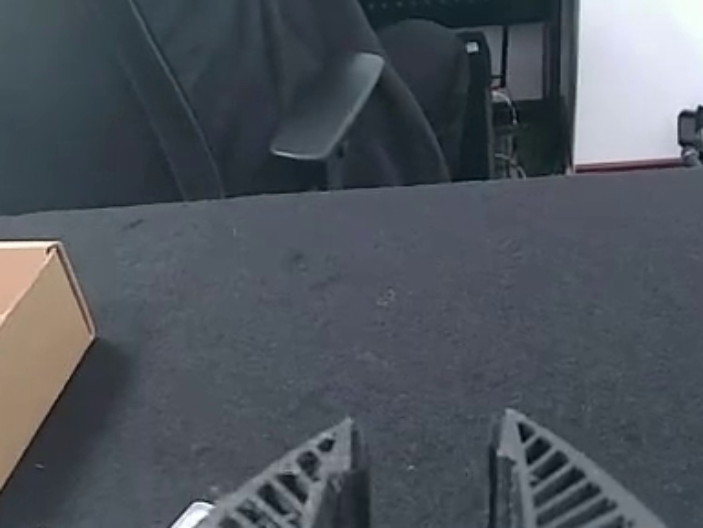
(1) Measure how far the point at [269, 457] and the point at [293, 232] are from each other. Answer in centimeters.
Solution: About 14 cm apart.
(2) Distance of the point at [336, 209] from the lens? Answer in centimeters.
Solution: I'd estimate 43 cm.
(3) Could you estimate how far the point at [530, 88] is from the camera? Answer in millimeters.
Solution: The depth is 1583 mm.
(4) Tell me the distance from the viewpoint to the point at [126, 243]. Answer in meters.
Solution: It's roughly 0.42 m from the lens.
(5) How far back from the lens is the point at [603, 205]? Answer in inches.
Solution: The point at [603, 205] sits about 16 in away.
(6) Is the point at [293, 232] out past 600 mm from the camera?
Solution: nope
